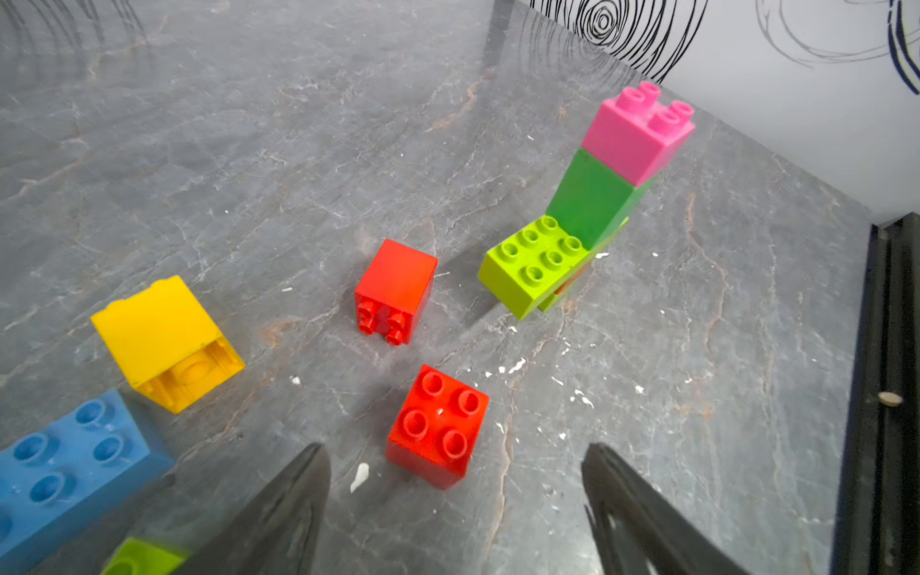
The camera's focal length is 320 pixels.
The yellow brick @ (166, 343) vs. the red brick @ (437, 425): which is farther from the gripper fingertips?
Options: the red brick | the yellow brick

the yellow brick

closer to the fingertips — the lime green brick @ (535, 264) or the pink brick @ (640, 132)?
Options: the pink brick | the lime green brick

the lime green brick

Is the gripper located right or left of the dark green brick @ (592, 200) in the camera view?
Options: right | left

left

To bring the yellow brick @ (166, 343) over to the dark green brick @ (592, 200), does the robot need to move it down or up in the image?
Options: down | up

up

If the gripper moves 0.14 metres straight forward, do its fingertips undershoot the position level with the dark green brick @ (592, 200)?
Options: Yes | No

No

